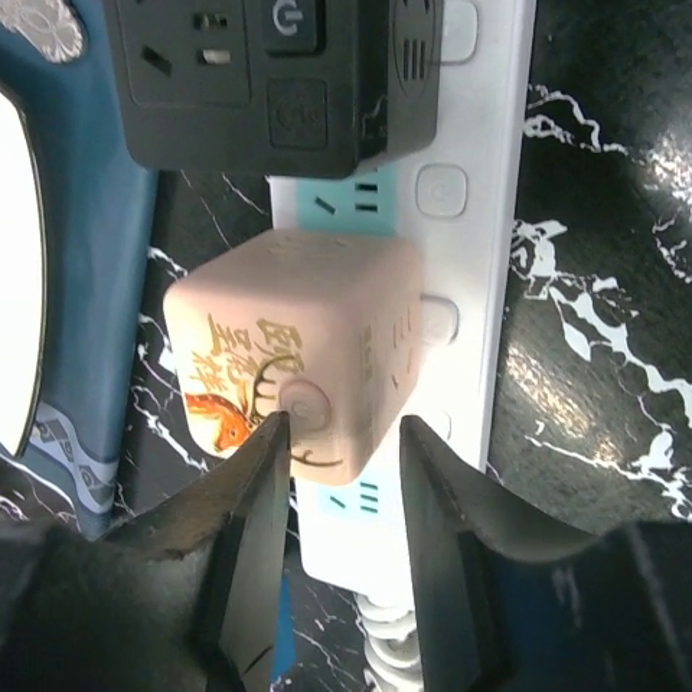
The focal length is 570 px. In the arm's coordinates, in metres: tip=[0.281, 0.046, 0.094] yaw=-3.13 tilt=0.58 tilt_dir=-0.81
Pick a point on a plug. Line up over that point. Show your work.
Plug: at (268, 87)
Where the gripper would land: (346, 425)
Error right in the image ≈ -0.011 m
Error up in the image ≈ 0.081 m
Image right, in the arm's axes = (cos(yaw), sin(yaw)) = (cos(-3.13), sin(-3.13)) = (-1.000, -0.012)
Image up, in the arm's axes = (-sin(yaw), cos(yaw)) = (0.012, -1.000)
Move = error right × image right + error up × image up = -0.011 × (-1.000, -0.012) + 0.081 × (0.012, -1.000) = (0.012, -0.081) m
New position = tip + move = (0.281, 0.046) + (0.012, -0.081) = (0.293, -0.035) m
Length of the move = √(0.012² + (-0.081)²) = 0.082 m
Already lined up (within 0.02 m)? 0.082 ≥ 0.02, so no
